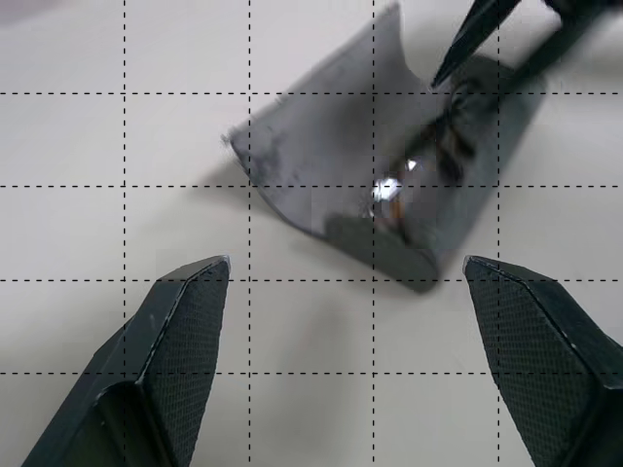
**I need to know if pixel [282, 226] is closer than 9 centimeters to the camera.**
no

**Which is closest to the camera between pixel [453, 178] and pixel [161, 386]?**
pixel [161, 386]

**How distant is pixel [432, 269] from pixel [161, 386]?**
approx. 12.0 centimeters

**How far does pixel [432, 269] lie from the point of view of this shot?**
approx. 15.6 centimeters

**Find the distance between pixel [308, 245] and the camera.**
approx. 18.9 centimeters

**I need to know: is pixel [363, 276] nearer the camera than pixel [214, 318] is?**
no

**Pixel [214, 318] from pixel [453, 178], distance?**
approx. 13.4 centimeters

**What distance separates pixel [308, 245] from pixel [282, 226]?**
approx. 1.8 centimeters

